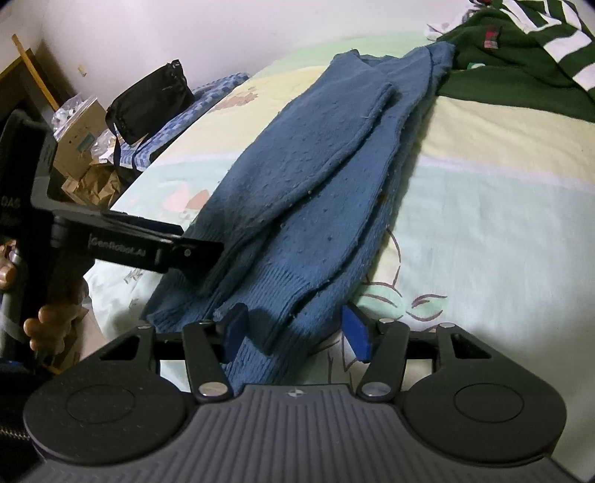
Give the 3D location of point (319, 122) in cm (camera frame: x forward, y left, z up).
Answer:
(26.9, -2.2, 12.4)

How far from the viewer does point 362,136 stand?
0.767ft

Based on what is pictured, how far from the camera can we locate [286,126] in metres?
0.29

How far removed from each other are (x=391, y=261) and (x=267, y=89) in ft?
1.51

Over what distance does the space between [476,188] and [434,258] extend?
3.02 inches

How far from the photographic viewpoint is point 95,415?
0.125 feet

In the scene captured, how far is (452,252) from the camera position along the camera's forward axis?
6.46 inches

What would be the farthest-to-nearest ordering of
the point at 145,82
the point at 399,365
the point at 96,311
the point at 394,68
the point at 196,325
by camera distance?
the point at 145,82 → the point at 394,68 → the point at 96,311 → the point at 196,325 → the point at 399,365

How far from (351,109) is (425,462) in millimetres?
289

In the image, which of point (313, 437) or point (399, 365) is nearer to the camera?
point (313, 437)

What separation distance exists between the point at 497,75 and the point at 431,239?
30.5cm

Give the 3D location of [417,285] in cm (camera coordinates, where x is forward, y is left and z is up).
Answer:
(16.0, -7.4, -2.7)

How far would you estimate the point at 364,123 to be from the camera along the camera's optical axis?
24.1 cm

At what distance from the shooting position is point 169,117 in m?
0.66

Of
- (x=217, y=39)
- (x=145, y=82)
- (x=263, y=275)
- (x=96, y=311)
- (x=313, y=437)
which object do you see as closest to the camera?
(x=313, y=437)

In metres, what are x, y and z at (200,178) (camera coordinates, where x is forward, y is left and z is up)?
(0.344, 0.128, 0.084)

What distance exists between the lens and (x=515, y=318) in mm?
121

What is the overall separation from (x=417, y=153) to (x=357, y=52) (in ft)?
0.97

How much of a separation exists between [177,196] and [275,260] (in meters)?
0.22

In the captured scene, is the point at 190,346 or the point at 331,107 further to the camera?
the point at 331,107

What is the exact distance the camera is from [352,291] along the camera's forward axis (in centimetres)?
16.5

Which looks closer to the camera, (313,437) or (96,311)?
(313,437)

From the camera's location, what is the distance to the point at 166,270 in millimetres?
158
